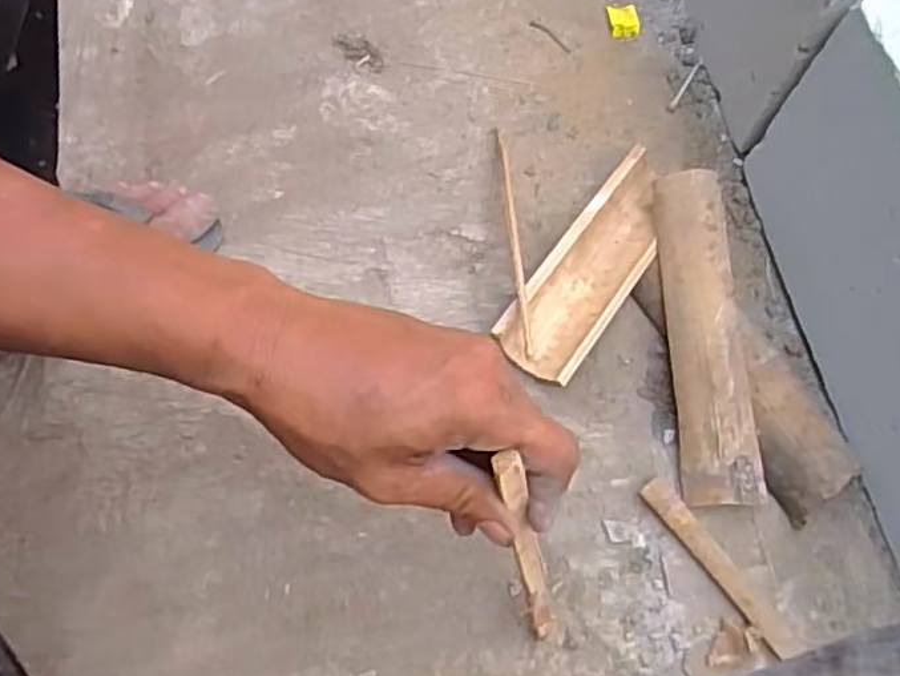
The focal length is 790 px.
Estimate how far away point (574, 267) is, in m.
0.568
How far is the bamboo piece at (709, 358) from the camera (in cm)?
55.6
